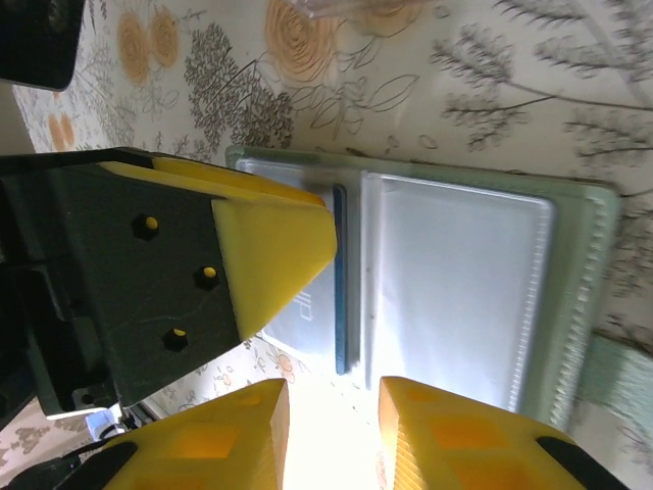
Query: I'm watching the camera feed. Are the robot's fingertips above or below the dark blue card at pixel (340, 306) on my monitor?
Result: below
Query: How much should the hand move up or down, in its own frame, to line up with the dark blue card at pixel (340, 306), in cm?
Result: down: 2
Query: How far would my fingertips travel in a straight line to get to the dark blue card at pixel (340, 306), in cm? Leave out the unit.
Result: 7
